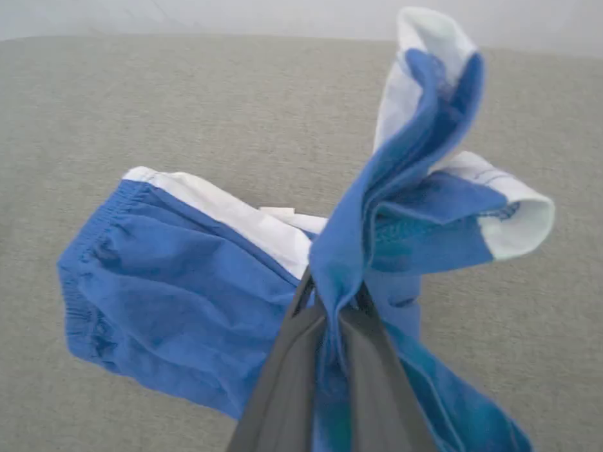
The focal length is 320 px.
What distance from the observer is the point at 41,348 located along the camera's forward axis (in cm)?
22.7

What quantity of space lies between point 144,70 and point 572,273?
0.432m

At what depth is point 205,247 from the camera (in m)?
0.189

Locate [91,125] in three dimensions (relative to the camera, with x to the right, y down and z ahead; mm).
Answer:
(-197, -95, 314)

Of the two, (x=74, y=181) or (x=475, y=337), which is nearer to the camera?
(x=475, y=337)

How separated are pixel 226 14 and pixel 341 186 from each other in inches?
16.49

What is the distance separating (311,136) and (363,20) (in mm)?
299

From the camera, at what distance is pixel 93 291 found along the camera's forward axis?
175 millimetres

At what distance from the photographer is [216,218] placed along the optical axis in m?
0.200

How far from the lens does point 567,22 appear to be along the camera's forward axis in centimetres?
37.3

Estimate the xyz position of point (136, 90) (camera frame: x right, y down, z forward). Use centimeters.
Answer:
(-16.6, -13.7, 33.4)

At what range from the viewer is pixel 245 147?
271mm

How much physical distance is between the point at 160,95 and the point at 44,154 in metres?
0.115

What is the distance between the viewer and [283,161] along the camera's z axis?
0.846 ft

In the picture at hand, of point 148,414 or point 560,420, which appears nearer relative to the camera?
point 560,420

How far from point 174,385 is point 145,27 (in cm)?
59.5

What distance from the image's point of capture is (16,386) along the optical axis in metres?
0.222

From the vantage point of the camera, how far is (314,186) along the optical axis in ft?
0.795

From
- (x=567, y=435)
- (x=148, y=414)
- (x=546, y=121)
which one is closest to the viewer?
(x=567, y=435)

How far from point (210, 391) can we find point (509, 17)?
1.763 feet

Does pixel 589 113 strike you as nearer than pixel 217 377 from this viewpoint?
No

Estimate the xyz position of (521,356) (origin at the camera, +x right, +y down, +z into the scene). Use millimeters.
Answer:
(129, 77, 174)

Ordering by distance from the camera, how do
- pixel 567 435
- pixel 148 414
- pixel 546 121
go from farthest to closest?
pixel 546 121, pixel 148 414, pixel 567 435
